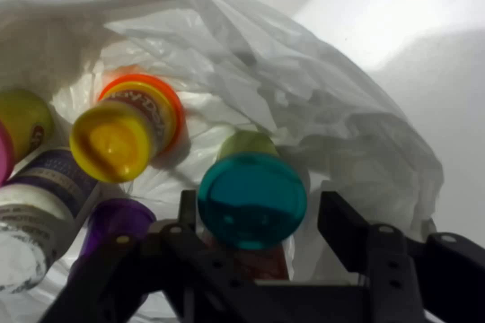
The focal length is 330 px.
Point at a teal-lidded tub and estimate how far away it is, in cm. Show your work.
Location: (251, 202)
Opposite edges: (217, 157), (284, 240)
Span in pixels = sqrt((284 - 217)^2 + (240 - 157)^2) = 107 px
Actual span: about 4.9 cm
Distance from the camera = focal length * actual span / span in pixels = 330 * 4.9 / 107 = 15.1 cm
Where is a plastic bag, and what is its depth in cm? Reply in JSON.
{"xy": [233, 44], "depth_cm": 13.2}
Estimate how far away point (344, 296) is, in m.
0.09
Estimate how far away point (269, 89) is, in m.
0.14
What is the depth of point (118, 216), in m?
0.21
